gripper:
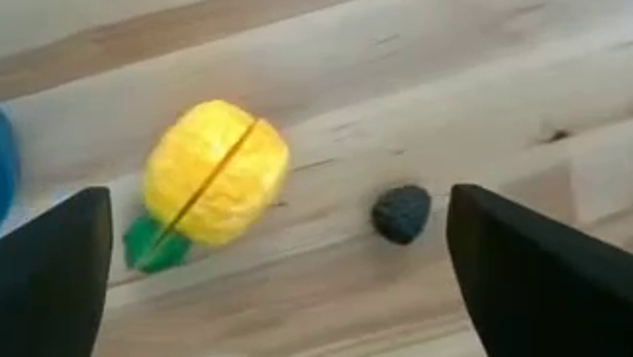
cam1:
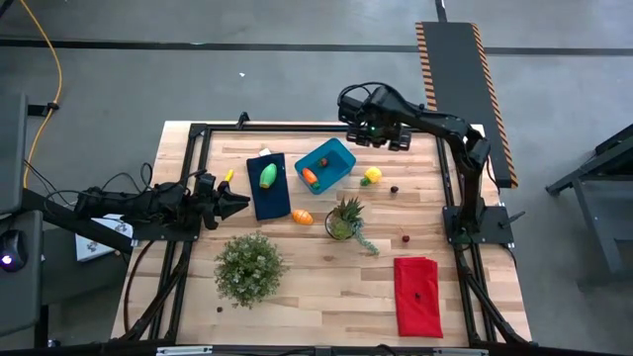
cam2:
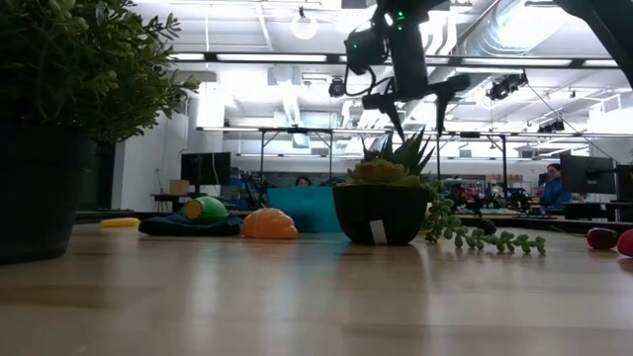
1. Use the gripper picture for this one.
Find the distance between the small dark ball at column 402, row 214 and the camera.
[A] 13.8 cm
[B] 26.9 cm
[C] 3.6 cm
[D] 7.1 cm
B
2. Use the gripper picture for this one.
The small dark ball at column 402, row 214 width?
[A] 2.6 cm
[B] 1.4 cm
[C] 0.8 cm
A
